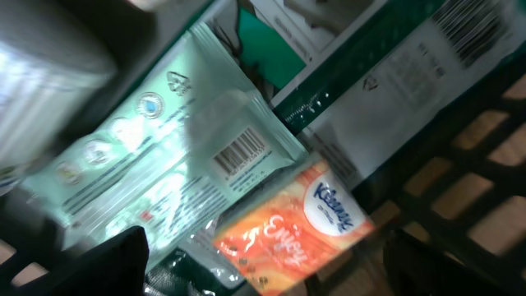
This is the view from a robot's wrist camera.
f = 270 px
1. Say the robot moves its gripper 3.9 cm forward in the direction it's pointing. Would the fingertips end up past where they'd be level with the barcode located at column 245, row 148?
No
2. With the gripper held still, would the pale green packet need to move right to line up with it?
Yes
